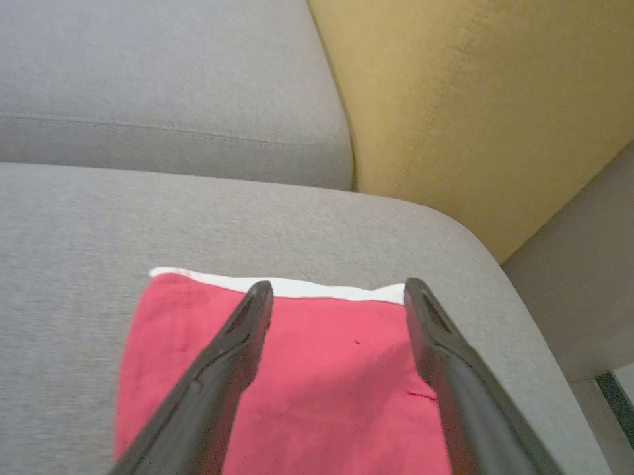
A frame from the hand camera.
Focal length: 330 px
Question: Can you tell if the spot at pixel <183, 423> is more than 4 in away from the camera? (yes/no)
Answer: No.

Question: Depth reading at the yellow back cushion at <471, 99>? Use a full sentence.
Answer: In this image, the depth of the yellow back cushion at <471, 99> is roughly 13.1 in.

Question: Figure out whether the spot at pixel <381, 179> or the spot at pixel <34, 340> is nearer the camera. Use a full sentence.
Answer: In the depth comparison of the spot at pixel <34, 340> and the spot at pixel <381, 179>, the closer one is the spot at pixel <34, 340>.

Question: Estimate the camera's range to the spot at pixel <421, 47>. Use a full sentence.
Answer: The camera is separated from the spot at pixel <421, 47> by 13.8 in.

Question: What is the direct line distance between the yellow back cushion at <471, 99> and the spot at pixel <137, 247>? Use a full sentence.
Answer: The real-world distance between the yellow back cushion at <471, 99> and the spot at pixel <137, 247> is approximately 13.0 in.

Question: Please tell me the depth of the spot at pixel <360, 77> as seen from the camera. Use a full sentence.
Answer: Seen from the camera, the spot at pixel <360, 77> lies at a depth of 19.3 in.

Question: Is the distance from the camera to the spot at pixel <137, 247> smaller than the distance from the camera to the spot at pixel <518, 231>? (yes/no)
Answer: Yes.

